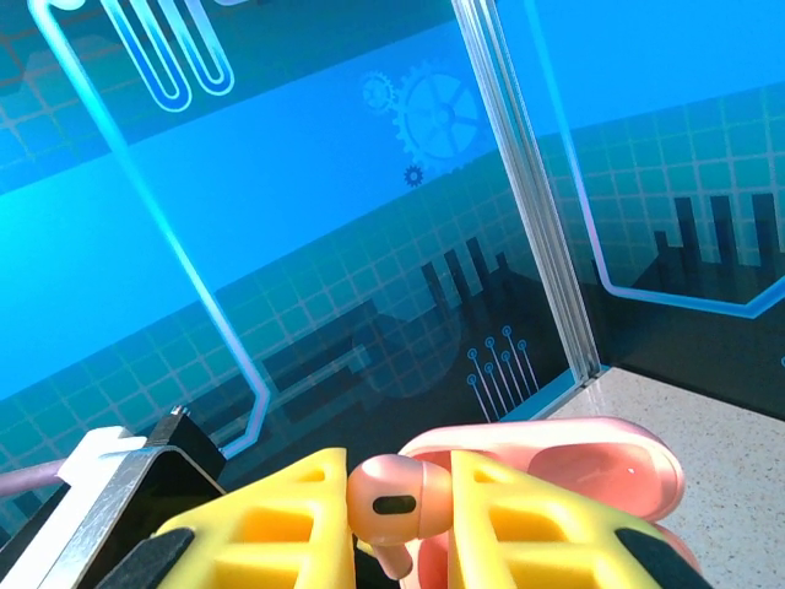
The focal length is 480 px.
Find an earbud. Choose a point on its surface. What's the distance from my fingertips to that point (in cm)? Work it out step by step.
Where the fingertips would meet: at (401, 477), depth: about 9.3 cm
Earbud: at (399, 496), depth: about 8.0 cm
Forward = object depth - fingertip depth = 8.0 - 9.3 = -1.3 cm
Right of the fingertips: about -0.1 cm
Down from the fingertips: about -0.2 cm
Straight-line distance = sqrt(forward^2 + right^2 + down^2) = sqrt((-1.3)^2 + (-0.1)^2 + (-0.2)^2) = 1.3 cm
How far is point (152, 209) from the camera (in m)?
0.558
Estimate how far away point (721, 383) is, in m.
0.650
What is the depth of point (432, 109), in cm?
68.8
